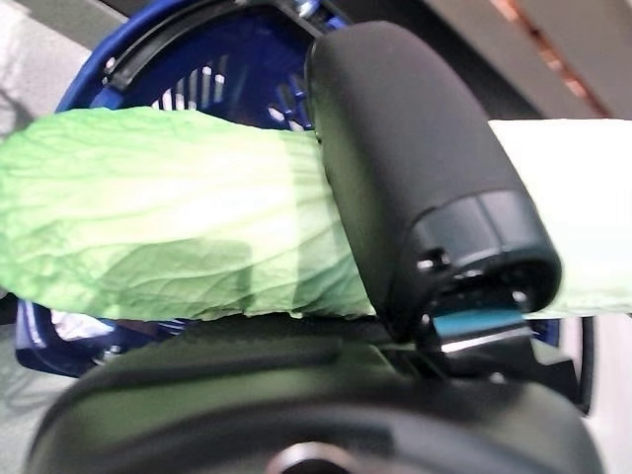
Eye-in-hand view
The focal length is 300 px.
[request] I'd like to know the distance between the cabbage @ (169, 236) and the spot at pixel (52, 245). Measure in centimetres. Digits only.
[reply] 3.6
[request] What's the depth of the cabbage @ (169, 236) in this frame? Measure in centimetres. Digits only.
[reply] 9.4
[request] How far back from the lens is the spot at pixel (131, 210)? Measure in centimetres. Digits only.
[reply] 9.5
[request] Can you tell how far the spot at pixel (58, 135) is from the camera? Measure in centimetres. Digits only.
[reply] 10.5
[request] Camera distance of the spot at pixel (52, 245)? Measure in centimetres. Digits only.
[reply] 9.3
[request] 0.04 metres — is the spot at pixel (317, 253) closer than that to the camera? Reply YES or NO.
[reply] NO.
